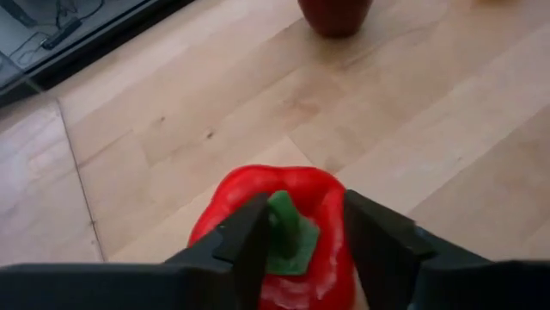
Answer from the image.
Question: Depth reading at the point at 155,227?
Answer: Approx. 7.9 in

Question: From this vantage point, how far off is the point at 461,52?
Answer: Approx. 8.4 in

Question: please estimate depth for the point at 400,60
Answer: Approx. 8.7 in

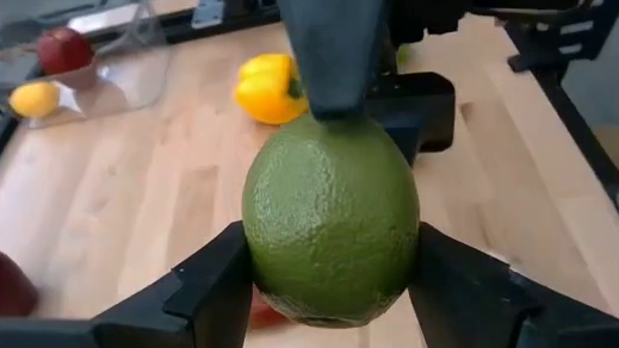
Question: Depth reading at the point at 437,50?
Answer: Approx. 20.3 in

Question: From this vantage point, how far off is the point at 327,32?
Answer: Approx. 3.7 in

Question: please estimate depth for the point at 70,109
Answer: Approx. 21.6 in

